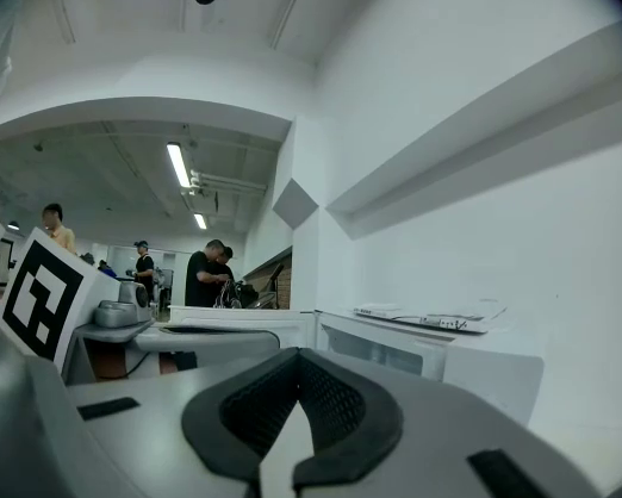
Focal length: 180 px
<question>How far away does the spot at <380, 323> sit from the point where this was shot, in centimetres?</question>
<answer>27.4</answer>
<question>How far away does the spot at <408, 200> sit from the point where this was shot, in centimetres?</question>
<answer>64.9</answer>
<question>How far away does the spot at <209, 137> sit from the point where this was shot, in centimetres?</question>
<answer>232.3</answer>
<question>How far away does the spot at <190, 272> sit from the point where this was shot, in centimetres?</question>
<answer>162.9</answer>
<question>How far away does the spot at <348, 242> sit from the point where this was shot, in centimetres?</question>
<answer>93.3</answer>
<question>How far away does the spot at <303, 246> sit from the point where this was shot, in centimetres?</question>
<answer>107.1</answer>
